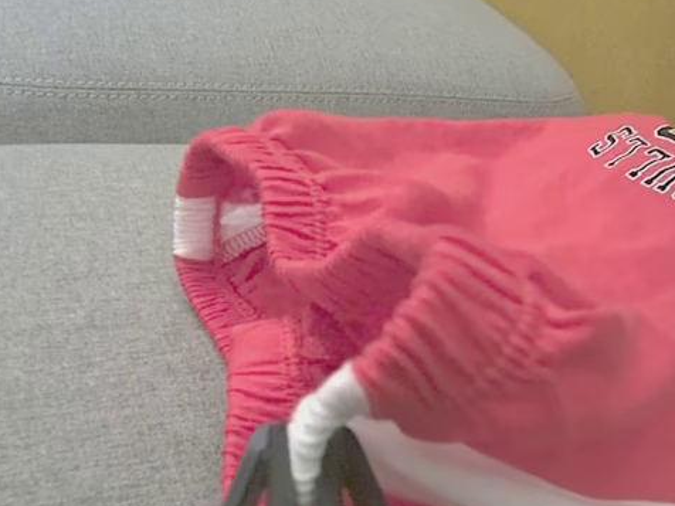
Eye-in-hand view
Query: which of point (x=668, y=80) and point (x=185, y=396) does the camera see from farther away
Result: point (x=668, y=80)
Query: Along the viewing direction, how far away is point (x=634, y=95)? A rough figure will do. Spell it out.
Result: sixty-six centimetres
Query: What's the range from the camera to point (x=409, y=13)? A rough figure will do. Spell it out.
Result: sixty-two centimetres
